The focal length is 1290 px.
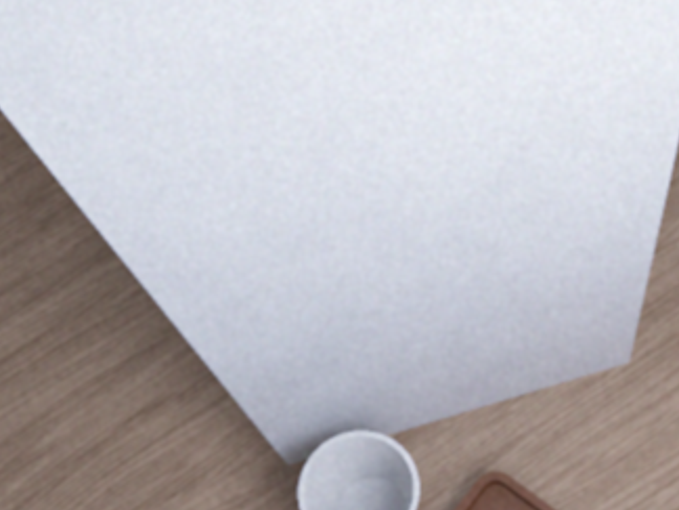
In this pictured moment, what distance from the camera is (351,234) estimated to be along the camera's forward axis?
61.3 centimetres

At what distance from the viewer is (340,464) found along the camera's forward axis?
2.938 feet

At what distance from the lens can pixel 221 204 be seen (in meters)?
0.555

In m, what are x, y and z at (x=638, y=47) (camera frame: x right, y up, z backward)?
(0.122, 0.085, -0.520)

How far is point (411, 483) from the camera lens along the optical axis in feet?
2.829

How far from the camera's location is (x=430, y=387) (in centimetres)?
86.5

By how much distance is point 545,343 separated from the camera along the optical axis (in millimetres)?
843

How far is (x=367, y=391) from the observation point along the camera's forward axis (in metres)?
0.837

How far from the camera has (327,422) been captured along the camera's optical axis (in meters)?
0.877

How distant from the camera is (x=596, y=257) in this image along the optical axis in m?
0.723
